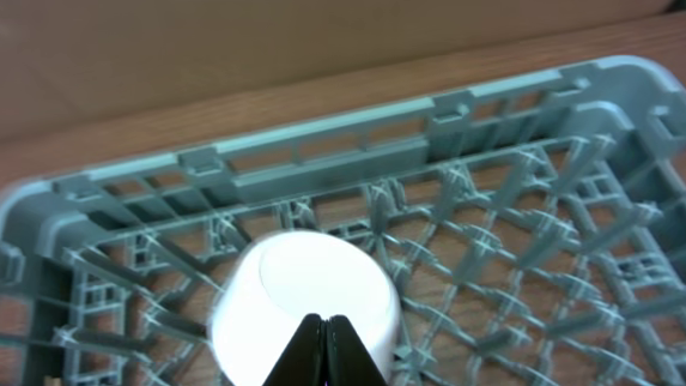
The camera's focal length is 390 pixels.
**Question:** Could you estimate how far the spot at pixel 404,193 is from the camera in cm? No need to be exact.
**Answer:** 35 centimeters

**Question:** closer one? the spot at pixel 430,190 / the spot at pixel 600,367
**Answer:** the spot at pixel 600,367

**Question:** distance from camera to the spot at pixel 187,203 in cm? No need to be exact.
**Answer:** 32 centimeters

